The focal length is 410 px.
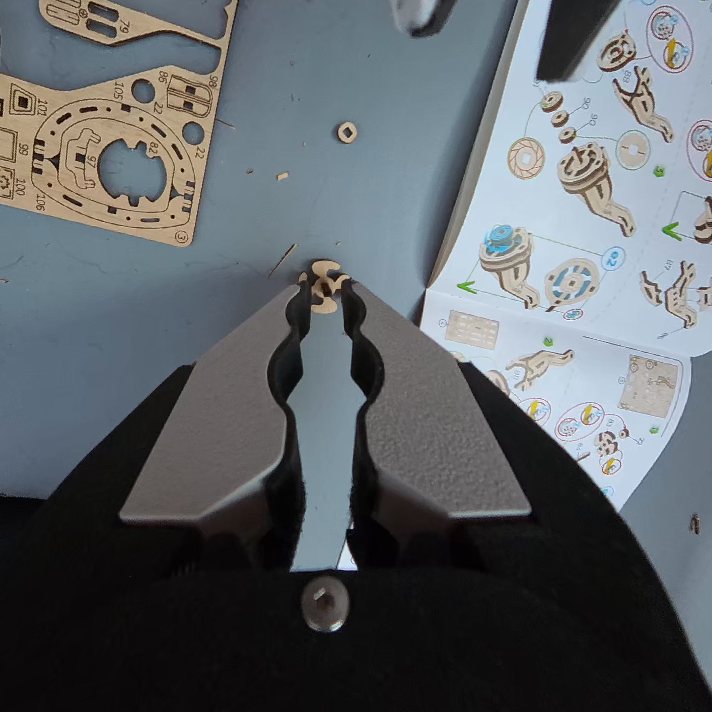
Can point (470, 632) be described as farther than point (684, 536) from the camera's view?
No

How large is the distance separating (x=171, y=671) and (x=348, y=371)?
140 mm

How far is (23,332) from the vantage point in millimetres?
153

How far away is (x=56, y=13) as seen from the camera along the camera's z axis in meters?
0.12

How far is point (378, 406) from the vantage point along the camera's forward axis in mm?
86

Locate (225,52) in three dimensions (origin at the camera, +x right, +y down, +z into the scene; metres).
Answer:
(-0.045, -0.105, 0.129)

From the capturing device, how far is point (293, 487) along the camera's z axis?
7.8cm

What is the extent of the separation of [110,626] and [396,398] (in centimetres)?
5.9

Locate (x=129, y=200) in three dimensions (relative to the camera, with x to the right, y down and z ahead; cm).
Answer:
(-8.5, -5.8, 14.2)

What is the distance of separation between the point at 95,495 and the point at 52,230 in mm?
125

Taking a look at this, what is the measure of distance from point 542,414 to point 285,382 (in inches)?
5.59

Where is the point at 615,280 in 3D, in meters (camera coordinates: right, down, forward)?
(0.107, -0.032, 0.173)

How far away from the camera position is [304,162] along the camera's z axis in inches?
5.90

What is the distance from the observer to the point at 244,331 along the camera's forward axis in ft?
0.35

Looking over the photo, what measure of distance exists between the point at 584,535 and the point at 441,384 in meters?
0.04

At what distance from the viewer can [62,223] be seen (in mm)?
142

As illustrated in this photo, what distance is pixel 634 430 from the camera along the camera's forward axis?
0.21 metres

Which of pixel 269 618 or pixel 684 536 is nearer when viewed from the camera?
pixel 269 618

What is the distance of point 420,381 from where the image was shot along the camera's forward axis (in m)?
0.09

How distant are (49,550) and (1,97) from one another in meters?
0.15
